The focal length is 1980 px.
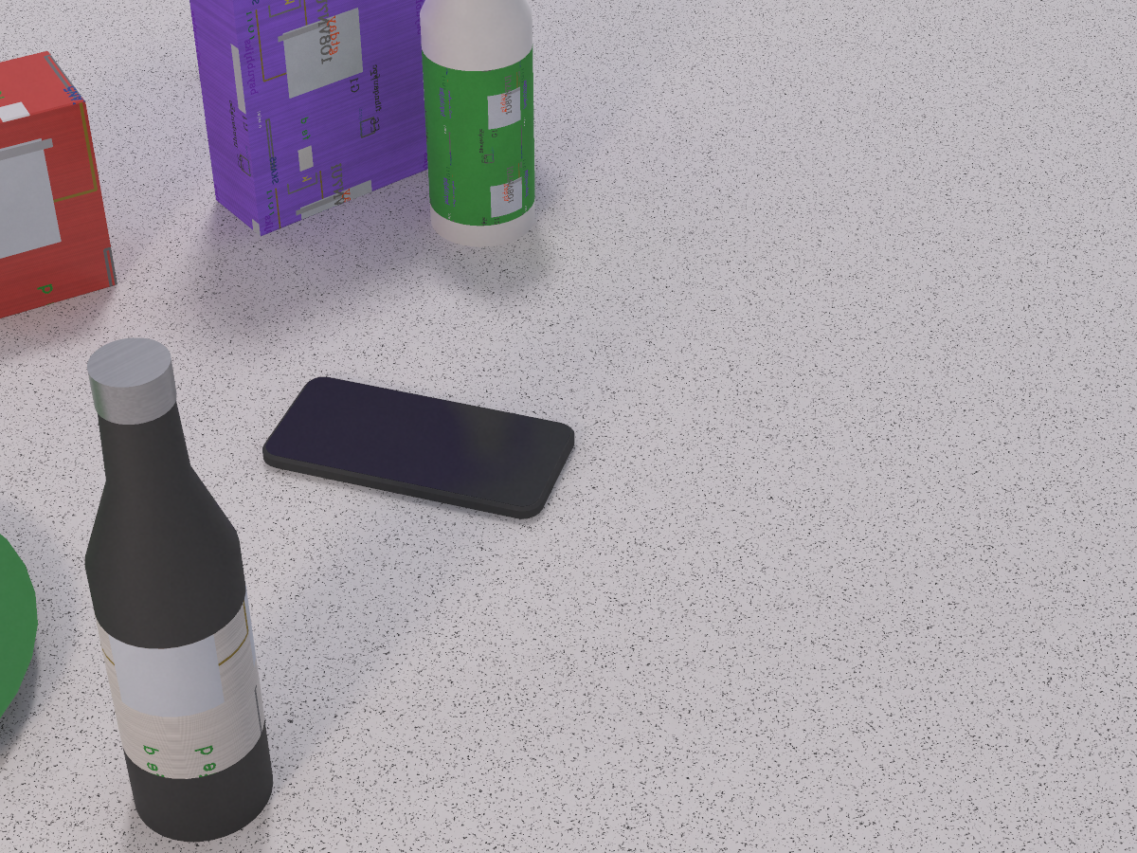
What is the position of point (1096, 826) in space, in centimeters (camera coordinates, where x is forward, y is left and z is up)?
(84.3, -22.5, -17.0)

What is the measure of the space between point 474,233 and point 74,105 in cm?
24.5

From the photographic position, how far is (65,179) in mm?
1104

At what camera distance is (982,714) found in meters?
0.894

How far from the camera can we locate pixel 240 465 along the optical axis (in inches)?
40.59

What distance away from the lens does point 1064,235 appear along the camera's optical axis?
3.934ft

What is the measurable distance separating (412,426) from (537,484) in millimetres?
81

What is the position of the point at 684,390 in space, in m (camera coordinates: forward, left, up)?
(1.081, -0.063, 0.020)

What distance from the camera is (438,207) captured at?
3.897 feet

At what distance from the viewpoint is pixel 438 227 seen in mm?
1199

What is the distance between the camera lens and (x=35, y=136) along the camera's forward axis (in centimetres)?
108.0

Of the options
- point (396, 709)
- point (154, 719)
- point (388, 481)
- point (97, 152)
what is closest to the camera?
point (154, 719)

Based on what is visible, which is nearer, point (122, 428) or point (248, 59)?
point (122, 428)

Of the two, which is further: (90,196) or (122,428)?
(90,196)

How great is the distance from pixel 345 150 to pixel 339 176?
0.058ft

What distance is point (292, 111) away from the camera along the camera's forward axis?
116.6 centimetres

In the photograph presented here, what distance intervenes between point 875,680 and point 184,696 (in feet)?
1.048

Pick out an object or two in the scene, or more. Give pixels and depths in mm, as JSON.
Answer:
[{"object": "phone", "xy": [421, 446], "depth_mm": 1030}]
